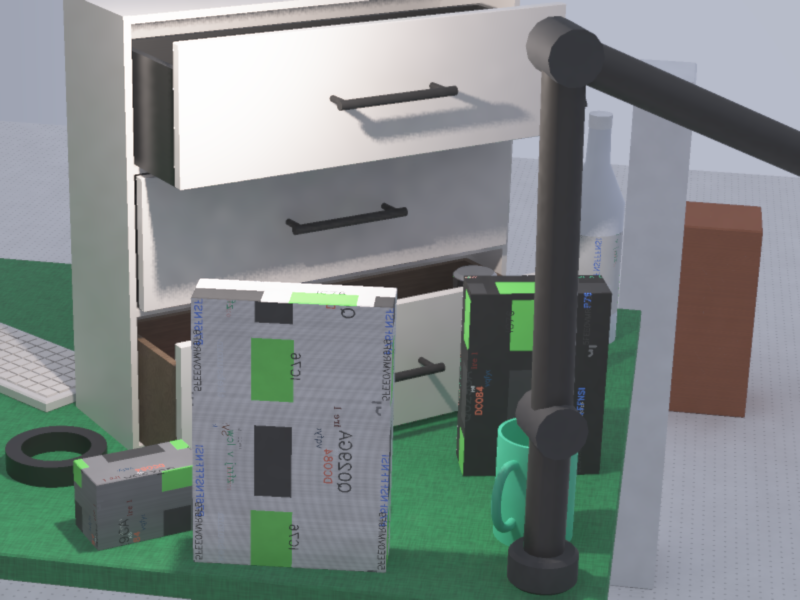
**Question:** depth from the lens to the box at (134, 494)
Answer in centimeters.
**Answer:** Maybe 188 centimeters.

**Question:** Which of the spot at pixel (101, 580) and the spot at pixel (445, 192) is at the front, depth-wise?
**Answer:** Closer: the spot at pixel (101, 580)

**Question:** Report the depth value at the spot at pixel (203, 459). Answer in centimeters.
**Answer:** Depth: 183 centimeters.

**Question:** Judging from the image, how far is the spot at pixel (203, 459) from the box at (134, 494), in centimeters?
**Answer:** 10 centimeters

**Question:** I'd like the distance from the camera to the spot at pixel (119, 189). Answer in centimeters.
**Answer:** It's about 201 centimeters away.

